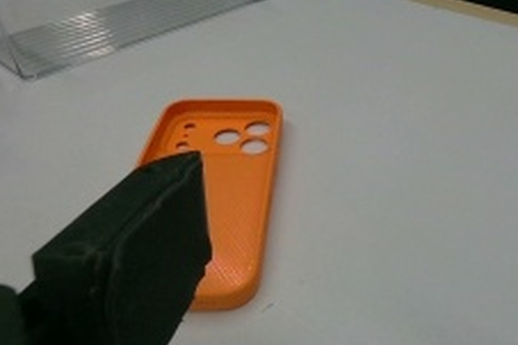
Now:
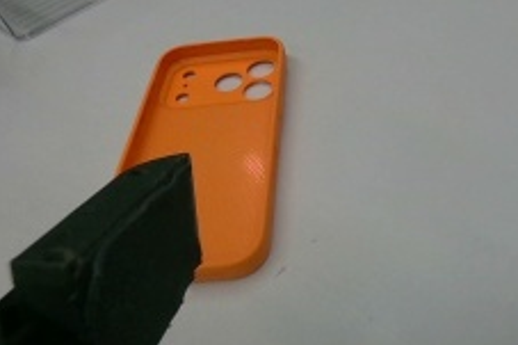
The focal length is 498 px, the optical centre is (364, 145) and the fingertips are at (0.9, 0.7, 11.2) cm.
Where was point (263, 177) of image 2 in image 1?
[257, 221]
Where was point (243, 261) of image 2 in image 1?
[234, 293]
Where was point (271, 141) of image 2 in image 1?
[266, 190]
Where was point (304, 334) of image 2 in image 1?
out of view
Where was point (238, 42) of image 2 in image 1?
[239, 102]
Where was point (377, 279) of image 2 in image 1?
[360, 318]
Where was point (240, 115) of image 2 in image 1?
[237, 166]
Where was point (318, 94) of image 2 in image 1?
[310, 155]
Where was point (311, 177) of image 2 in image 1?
[301, 225]
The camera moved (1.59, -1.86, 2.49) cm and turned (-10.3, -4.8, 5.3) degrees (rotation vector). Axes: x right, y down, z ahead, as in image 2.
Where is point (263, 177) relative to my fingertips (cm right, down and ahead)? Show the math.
Same point in image 1: (257, 221)
Lens distortion: small
Corrected for the turn = (257, 221) rotated by (10.3, 4.8, -5.3) degrees = (304, 138)
Disparity in x = 304 − 263 = 41 px
Pixels from centre = 304 − 364 = -60 px
Depth = (focal length × move right − pixels from centre × move ahead) / disparity = (498 × 1.59 − (-60) × 2.49) / 41 = (791.82 − (-149.4)) / 41 = 941.22 / 41 = 23.0 cm
Right of the camera = (x − centre x) × depth / focal length = (263 − 364) × 23.0 / 498 = -4.7 cm
Down from the camera = (y − centre y) × depth / focal length = (177 − 145) × 23.0 / 498 = 1.5 cm
From the fingertips = (right, down, depth) − fingertips = (-4.7, 1.5, 23.0) − (0.9, 0.7, 11.2) = (-5.6, 0.8, 11.8) cm
Would closing now pinch that exact spot? no
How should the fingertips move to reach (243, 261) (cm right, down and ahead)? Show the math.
Same point in image 1: (234, 293)
Lens distortion: small
Corrected for the turn = (234, 293) rotated by (10.3, 4.8, -5.3) degrees = (291, 207)
Disparity in y = 207 − 261 = -54 px
Pixels from centre = 207 − 145 = 62 px
Depth = (focal length × move down − pixels from centre × move ahead) / disparity = (498 × (-1.86) − 62 × 2.49) / (-54) = (-926.28 − 154.38) / (-54) = -1080.66 / (-54) = 20.0 cm
Right of the camera = (x − centre x) × depth / focal length = (243 − 364) × 20.0 / 498 = -4.9 cm
Down from the camera = (y − centre y) × depth / focal length = (261 − 145) × 20.0 / 498 = 4.7 cm
From the fingertips = (right, down, depth) − fingertips = (-4.9, 4.7, 20.0) − (0.9, 0.7, 11.2) = (-5.8, 4.0, 8.8) cm
Would closing now pinch that exact spot? no
